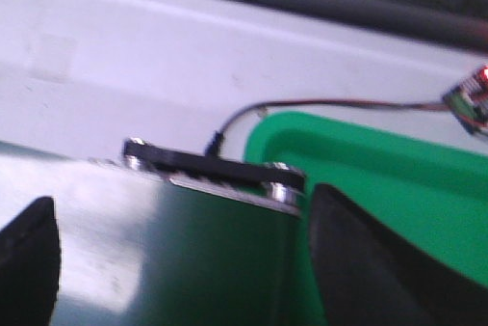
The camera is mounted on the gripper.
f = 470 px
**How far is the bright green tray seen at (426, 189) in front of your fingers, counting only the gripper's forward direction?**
The bright green tray seen at (426, 189) lies ahead of the gripper tips, along the gripper axis, by 17.7cm.

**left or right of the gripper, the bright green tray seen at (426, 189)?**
Aligning the TCP with the bright green tray seen at (426, 189) requires a shift to the right.

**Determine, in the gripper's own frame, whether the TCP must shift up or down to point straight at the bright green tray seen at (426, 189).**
For pointing at the bright green tray seen at (426, 189), the required vertical shift in the end effector's frame is down.

